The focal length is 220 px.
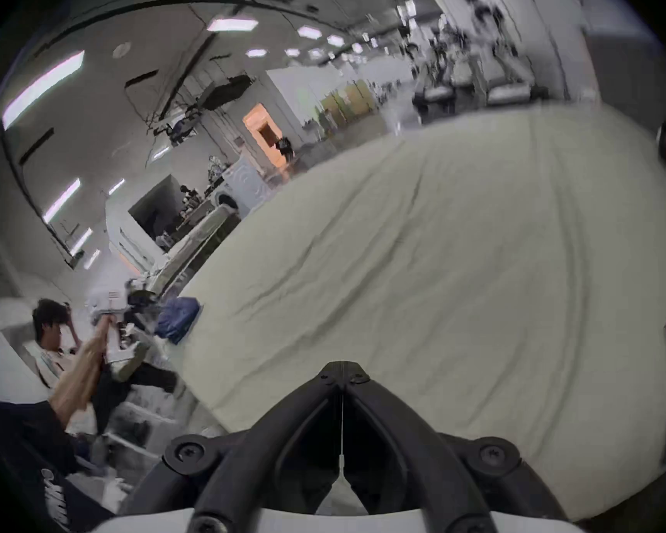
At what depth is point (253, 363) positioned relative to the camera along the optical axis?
1.056 feet

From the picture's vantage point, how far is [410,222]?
1.202 feet

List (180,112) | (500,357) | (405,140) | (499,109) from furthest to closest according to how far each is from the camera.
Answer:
(180,112) → (499,109) → (405,140) → (500,357)

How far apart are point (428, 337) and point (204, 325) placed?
55.5 cm

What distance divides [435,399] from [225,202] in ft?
10.39

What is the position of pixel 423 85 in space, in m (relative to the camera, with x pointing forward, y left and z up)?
(2.490, -1.379, 2.869)

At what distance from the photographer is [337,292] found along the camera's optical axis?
340 millimetres

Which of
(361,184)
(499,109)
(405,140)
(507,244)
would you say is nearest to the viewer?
(507,244)

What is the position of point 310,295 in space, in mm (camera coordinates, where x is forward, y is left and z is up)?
(369, 38, -50)

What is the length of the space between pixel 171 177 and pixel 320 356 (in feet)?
26.83

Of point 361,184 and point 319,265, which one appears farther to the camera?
point 361,184

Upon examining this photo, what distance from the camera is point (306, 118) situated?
6074mm

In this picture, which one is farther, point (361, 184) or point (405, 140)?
point (405, 140)

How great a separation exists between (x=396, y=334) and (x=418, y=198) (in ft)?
0.97

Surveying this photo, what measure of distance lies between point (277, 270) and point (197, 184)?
7665 millimetres

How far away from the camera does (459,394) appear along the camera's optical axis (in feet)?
0.51

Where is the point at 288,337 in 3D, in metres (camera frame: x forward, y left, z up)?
(0.324, 0.069, -0.110)

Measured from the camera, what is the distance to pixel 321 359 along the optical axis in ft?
0.86

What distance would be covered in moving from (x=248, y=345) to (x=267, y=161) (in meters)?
8.31

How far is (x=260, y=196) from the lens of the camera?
289.9 centimetres

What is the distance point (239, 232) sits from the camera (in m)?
1.06

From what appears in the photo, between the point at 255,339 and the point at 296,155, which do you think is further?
the point at 296,155

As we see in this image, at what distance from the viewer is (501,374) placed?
144 mm
